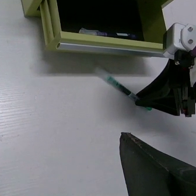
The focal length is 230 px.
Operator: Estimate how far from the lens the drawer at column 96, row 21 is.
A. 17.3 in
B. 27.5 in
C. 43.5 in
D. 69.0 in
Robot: A
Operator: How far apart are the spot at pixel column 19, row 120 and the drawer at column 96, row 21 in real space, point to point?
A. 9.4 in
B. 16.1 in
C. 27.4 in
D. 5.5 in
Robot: A
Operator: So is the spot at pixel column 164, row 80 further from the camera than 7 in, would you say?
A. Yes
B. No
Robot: A
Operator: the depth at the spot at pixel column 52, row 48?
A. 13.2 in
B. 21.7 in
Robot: A
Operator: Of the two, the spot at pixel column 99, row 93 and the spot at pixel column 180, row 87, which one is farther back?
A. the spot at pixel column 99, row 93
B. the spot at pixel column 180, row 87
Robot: A
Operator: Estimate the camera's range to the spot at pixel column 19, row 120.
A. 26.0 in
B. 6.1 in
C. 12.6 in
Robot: C
